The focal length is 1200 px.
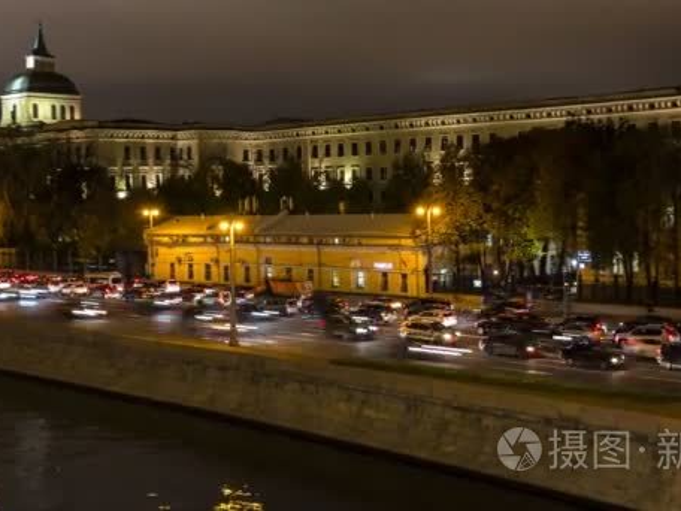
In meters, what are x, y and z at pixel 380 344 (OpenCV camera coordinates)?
(1.70, 3.81, 51.35)

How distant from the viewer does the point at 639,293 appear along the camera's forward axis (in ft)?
227

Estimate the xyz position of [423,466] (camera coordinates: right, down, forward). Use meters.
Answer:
(2.31, 5.89, 33.32)

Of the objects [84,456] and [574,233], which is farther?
[574,233]

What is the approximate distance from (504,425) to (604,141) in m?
45.5

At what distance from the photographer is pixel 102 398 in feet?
159

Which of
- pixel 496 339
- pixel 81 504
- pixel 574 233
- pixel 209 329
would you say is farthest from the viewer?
pixel 574 233

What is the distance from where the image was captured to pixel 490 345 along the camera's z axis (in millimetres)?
46981

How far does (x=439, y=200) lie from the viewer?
77.4m

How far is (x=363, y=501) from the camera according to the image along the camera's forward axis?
31.4 metres

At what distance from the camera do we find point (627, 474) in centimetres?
2753

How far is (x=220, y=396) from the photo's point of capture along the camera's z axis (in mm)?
42382

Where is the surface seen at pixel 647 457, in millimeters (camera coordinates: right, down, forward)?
(6974, 4600, 27037)

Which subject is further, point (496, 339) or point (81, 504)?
point (496, 339)

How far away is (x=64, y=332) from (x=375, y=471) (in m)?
23.2

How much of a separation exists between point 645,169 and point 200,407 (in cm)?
3283

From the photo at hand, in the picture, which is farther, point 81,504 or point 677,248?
point 677,248

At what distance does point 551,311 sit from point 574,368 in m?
23.1

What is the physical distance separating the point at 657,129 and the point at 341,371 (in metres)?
42.9

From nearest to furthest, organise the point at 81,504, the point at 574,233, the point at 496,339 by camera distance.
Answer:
1. the point at 81,504
2. the point at 496,339
3. the point at 574,233

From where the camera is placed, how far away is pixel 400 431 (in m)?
34.3

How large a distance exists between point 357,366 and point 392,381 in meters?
4.11

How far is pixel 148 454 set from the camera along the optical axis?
124ft
